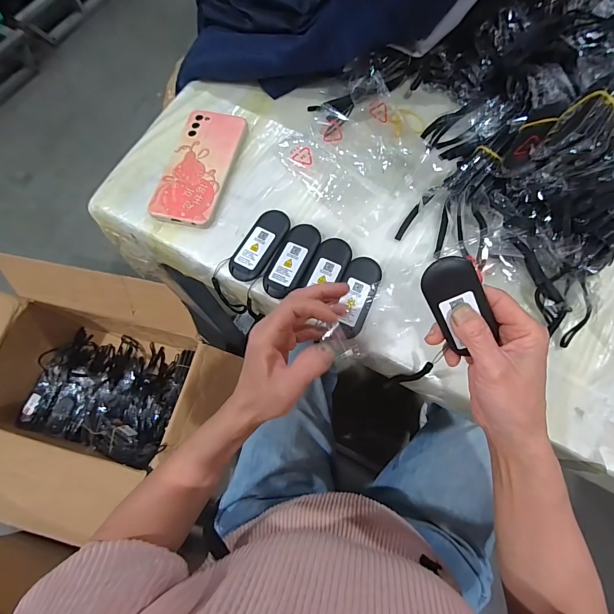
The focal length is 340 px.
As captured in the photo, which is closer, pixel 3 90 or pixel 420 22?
pixel 420 22

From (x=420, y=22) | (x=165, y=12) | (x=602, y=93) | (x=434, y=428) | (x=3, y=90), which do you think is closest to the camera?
(x=602, y=93)

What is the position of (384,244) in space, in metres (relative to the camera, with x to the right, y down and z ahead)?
(0.090, -0.070, 0.394)

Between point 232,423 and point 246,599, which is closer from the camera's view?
point 246,599

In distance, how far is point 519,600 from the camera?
0.944ft

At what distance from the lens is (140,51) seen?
158.9 cm

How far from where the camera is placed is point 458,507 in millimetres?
450

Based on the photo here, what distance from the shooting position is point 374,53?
0.432 metres

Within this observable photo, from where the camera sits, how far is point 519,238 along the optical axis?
0.342 meters

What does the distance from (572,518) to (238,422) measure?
0.927 feet

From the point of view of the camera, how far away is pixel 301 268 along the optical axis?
381 millimetres

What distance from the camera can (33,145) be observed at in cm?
129.9

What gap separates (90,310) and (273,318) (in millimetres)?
737

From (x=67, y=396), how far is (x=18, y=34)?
1389mm

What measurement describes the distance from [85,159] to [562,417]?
162.5cm

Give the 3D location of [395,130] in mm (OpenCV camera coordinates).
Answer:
(116, -226, 449)

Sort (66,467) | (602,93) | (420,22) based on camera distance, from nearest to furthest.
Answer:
(602,93), (420,22), (66,467)

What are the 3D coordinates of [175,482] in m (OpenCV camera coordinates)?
(-0.117, 0.160, 0.310)

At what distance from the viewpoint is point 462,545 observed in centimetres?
43.3

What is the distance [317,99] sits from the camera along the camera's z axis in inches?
18.56

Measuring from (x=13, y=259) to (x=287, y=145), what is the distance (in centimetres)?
67.8

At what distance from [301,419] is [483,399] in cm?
34.7

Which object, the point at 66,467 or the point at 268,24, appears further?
the point at 66,467
